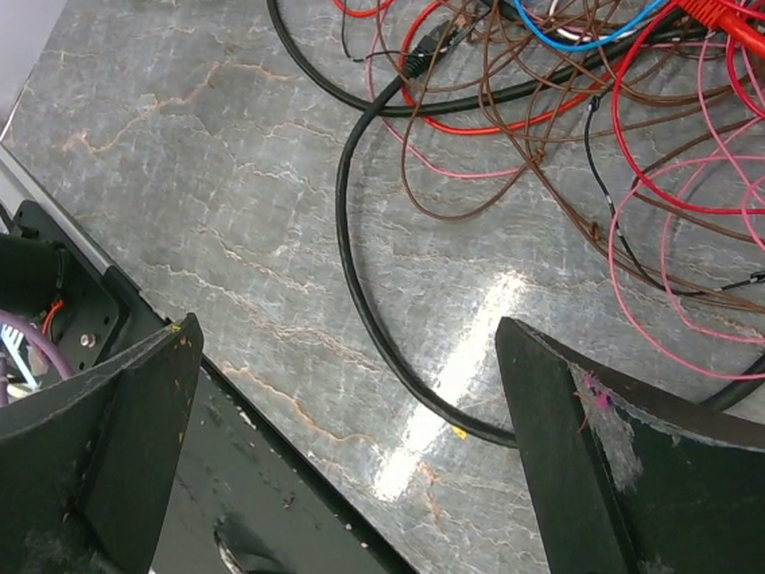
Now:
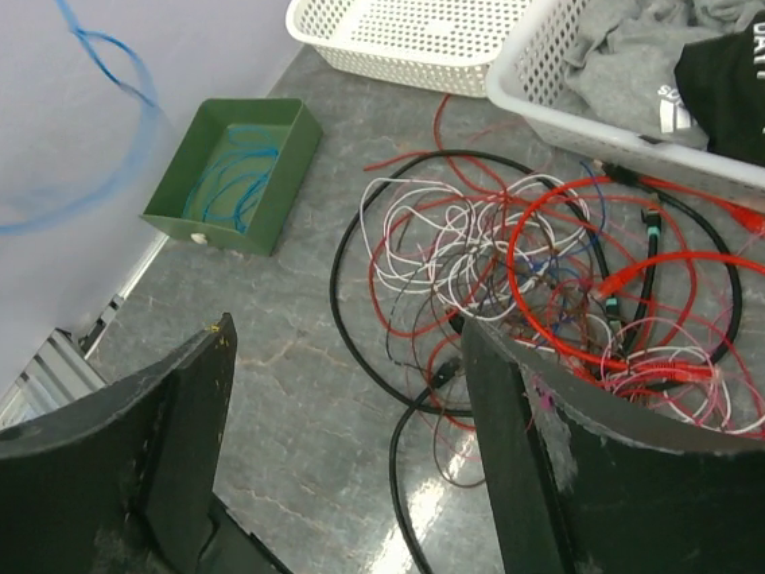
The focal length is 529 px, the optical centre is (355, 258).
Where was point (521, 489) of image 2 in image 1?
on the gripper
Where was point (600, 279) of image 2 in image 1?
out of view
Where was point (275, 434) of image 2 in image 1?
[195, 189]
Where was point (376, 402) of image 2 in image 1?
[326, 120]
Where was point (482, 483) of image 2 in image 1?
[482, 212]
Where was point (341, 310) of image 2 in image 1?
[281, 3]
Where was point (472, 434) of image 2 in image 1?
[466, 143]
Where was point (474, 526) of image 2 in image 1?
[466, 278]
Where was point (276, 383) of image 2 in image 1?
[198, 122]
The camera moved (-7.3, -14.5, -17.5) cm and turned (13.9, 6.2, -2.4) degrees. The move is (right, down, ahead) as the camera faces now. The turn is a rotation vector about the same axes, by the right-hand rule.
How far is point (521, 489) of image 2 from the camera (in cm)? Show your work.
In image 1: it moves with the camera, so can't triangulate
Depth ≈ 9.9 cm
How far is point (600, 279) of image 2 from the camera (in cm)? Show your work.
In image 1: out of view, so can't triangulate
Depth ≈ 47.2 cm
